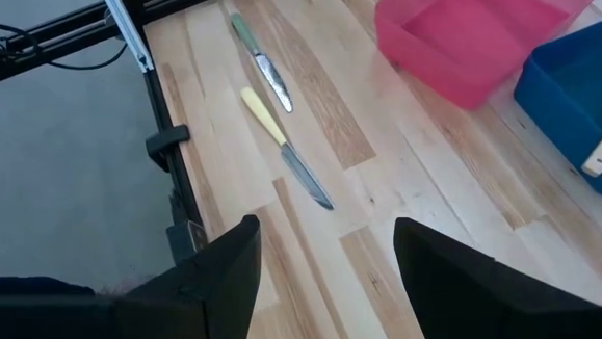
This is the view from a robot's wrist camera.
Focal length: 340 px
What's the length of the vector from the point at (x=493, y=30) to the point at (x=435, y=151) (meters)?
approx. 0.225 m
What's the length of the vector from the point at (x=232, y=334) to the point at (x=243, y=55) (meters)?
approx. 0.515 m
What's the length of the vector from the point at (x=114, y=14) to the point at (x=541, y=40) (meters)?
approx. 0.631 m
The point at (x=114, y=14): how much farther than the point at (x=320, y=184) (meters)?
approx. 0.094 m
Which is closest to the camera between the point at (x=541, y=40) and the point at (x=232, y=334)?
the point at (x=232, y=334)
